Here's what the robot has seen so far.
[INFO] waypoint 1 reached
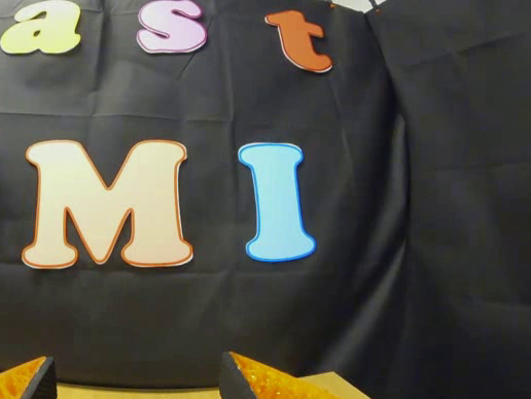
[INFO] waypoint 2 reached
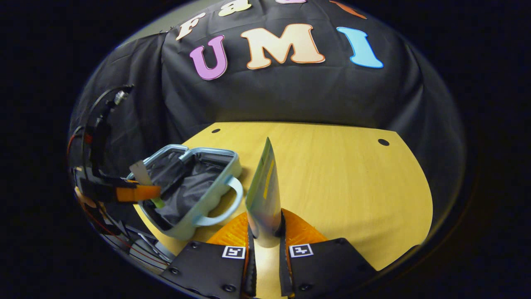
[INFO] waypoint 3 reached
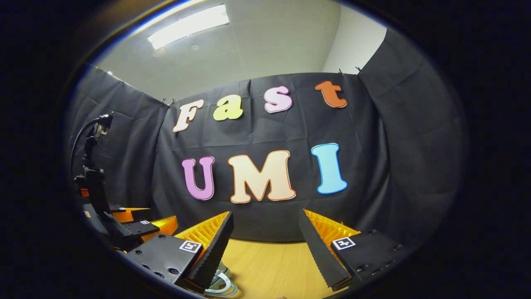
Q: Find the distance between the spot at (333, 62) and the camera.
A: 1.428 meters
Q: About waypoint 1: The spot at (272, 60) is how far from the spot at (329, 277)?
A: 0.665 meters
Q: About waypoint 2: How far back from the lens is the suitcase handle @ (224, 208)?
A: 0.300 meters
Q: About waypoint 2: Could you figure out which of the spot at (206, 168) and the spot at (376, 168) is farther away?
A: The spot at (206, 168)
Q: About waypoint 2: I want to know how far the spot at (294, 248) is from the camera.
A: 0.062 meters
